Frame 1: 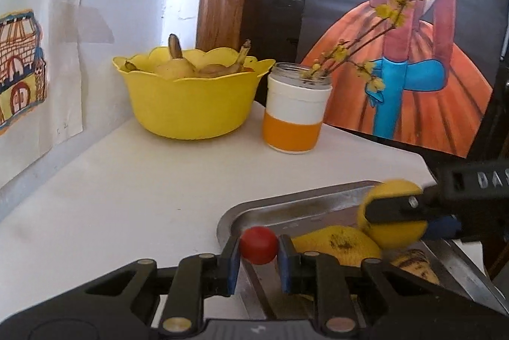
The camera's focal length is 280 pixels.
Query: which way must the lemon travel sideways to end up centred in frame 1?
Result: Left.
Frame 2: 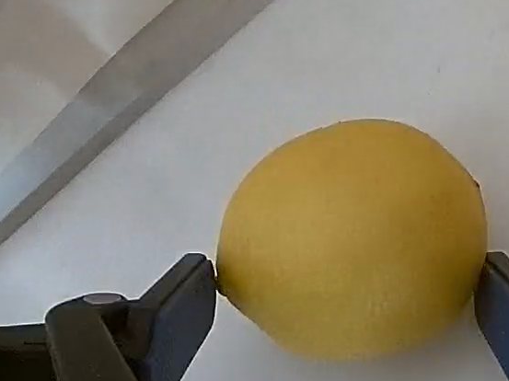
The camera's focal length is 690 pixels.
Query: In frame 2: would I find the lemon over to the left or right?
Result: Right.
